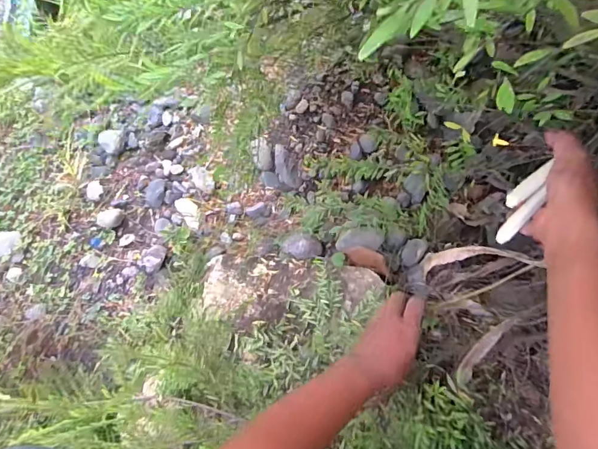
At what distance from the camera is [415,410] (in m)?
0.519

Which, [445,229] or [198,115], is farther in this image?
[198,115]

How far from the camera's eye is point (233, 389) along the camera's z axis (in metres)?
0.589

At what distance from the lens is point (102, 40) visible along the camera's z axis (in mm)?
1031

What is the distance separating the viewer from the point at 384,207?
796mm

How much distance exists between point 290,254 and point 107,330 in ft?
1.091

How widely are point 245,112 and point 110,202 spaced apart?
32.4 cm

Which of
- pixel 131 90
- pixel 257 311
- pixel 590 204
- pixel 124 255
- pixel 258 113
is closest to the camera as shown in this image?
pixel 590 204

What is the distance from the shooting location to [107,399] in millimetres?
567

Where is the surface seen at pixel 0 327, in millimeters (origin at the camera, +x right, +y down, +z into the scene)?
(-492, 170, 715)

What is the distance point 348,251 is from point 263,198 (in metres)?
0.196

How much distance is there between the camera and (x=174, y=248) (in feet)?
2.597

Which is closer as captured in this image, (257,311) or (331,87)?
(257,311)

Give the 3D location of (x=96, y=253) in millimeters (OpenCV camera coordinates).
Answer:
(-371, 53, 796)

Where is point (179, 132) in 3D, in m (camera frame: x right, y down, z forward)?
(-0.254, -0.196, 0.930)

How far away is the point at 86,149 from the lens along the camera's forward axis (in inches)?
36.44

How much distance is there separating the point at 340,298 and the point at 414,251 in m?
0.176

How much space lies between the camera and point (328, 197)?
0.808m

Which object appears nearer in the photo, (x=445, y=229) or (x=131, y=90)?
(x=445, y=229)

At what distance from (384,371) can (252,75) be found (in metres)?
0.664

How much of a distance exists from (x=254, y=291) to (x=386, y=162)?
344 millimetres

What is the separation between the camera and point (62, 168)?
907 millimetres

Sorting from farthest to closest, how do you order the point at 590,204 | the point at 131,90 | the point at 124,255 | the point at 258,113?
1. the point at 131,90
2. the point at 258,113
3. the point at 124,255
4. the point at 590,204
